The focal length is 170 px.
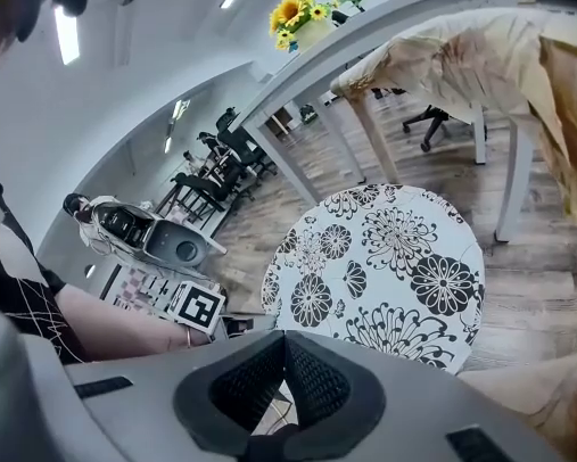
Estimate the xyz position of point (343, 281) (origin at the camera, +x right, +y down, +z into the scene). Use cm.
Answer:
(9.6, 8.8, 28.5)

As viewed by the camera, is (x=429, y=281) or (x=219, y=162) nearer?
(x=429, y=281)

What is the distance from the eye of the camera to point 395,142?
46.62 inches

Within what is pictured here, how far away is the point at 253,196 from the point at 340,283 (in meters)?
2.509

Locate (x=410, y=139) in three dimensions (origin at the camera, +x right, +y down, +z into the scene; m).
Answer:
(0.922, -0.712, 1.089)

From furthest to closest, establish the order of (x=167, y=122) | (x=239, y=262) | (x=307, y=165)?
1. (x=167, y=122)
2. (x=307, y=165)
3. (x=239, y=262)

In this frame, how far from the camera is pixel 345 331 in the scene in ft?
0.775

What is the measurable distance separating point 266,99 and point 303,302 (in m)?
0.559

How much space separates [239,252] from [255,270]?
18.42 inches

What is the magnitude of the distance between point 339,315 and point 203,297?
223mm

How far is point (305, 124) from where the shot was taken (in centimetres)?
387.2

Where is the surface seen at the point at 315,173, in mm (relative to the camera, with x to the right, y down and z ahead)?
(278, -589, 1720)

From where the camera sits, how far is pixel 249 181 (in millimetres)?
3084

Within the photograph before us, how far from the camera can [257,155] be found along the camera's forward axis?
2.451m

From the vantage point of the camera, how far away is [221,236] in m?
2.490

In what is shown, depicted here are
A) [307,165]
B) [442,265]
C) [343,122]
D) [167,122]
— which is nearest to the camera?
[442,265]

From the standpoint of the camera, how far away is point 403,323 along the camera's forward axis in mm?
189

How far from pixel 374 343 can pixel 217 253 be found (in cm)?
219.4

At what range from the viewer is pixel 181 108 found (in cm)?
414.5

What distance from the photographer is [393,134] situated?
49.99 inches

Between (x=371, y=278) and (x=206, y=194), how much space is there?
3070 millimetres

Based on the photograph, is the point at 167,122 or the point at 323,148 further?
the point at 167,122

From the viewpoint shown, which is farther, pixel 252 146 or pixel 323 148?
pixel 252 146
